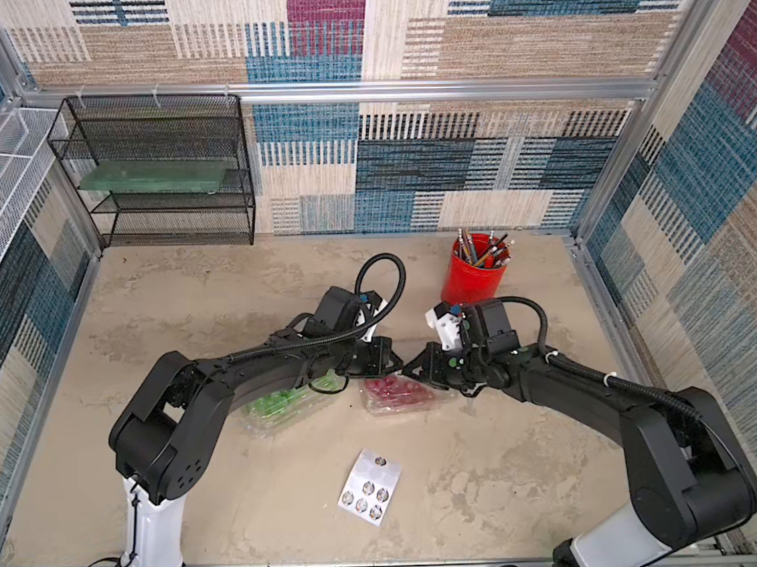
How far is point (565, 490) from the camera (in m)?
0.855
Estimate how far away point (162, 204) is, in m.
1.181
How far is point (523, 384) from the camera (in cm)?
66.5
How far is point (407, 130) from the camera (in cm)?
106.1
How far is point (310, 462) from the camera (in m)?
0.900
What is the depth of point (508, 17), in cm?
87.7
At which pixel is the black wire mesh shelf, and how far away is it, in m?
(177, 171), 0.999 m
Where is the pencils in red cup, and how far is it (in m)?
(496, 254), 0.985 m
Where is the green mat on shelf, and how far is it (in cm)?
(114, 176), 99.3 cm
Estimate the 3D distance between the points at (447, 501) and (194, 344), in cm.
56.5
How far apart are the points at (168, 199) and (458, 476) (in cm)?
84.6
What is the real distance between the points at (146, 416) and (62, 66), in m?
0.726
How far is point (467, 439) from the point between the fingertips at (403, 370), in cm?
16.7
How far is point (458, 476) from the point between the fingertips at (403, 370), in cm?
20.0
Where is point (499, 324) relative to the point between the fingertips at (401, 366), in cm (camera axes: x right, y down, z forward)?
11.8, -8.6, -16.1
